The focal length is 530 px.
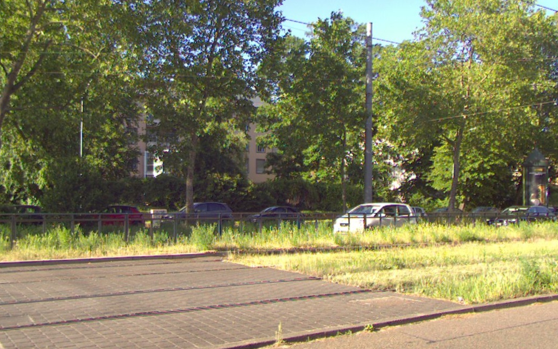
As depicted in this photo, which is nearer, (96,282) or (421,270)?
(96,282)

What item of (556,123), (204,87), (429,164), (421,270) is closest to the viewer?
(421,270)

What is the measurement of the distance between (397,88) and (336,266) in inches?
1201

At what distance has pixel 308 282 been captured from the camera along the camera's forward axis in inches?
337

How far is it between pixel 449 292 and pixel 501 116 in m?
32.9

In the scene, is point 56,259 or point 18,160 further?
point 18,160

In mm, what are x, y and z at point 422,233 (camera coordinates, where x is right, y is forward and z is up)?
(4551, 18327, -1853)

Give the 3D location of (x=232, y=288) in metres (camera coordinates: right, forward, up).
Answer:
(-0.69, 7.86, -1.63)

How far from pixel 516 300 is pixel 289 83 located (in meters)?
29.7

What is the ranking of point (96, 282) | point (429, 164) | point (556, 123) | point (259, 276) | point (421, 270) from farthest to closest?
point (429, 164)
point (556, 123)
point (421, 270)
point (259, 276)
point (96, 282)

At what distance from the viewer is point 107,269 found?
923 centimetres

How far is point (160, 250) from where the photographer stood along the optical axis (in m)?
12.2

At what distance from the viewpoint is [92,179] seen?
21.3 meters

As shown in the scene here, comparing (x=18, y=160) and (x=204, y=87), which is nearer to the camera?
(x=204, y=87)

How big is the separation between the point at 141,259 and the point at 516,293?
6.98 metres

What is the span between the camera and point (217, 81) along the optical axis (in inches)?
1112

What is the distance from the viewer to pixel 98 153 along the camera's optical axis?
188ft

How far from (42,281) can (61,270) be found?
1.25 meters

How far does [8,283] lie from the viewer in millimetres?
7477

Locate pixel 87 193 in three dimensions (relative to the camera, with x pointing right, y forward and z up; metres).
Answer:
(-7.66, 20.54, -0.71)

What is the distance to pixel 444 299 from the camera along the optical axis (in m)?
7.66

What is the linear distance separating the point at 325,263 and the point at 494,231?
38.9 ft

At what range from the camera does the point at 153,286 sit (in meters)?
7.95
